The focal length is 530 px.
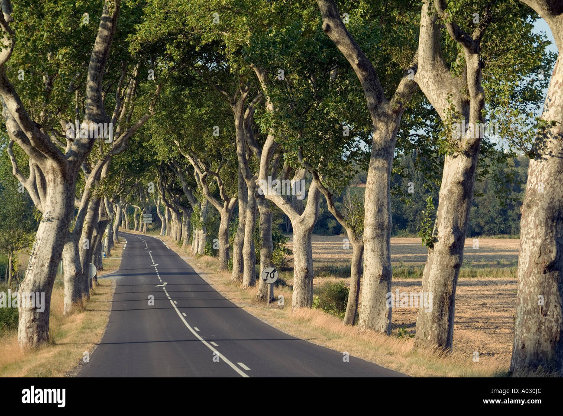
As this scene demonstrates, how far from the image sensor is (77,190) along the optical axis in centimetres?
3816

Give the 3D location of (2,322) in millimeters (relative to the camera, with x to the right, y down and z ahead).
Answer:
(-11642, 4787, 22156)

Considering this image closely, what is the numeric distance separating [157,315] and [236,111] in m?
11.8

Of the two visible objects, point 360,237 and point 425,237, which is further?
point 360,237

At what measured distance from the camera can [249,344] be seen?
15.7 metres

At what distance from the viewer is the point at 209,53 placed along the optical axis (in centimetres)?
2692

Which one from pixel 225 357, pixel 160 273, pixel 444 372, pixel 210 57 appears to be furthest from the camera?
pixel 160 273

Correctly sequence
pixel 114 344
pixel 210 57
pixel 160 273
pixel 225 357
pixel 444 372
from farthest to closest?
pixel 160 273, pixel 210 57, pixel 114 344, pixel 225 357, pixel 444 372

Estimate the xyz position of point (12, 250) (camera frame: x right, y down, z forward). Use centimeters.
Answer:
(-2326, 363, 4591)

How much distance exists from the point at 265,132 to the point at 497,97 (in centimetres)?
978

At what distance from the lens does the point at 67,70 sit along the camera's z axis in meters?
18.3

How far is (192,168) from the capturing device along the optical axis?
2120 inches

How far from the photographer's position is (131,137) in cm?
3703

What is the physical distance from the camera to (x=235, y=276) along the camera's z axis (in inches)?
1340

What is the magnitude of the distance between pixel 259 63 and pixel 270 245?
10243mm

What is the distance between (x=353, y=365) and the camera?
1252 centimetres

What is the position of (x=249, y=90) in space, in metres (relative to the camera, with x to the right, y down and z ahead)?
(-1.67, -6.16, 27.86)

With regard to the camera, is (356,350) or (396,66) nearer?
(356,350)

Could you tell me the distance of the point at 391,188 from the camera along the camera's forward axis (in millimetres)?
21078

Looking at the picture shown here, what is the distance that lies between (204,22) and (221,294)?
1558 centimetres

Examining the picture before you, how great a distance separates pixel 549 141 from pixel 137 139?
32.9 m

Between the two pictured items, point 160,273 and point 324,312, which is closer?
point 324,312

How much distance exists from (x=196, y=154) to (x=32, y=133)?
26.6 meters
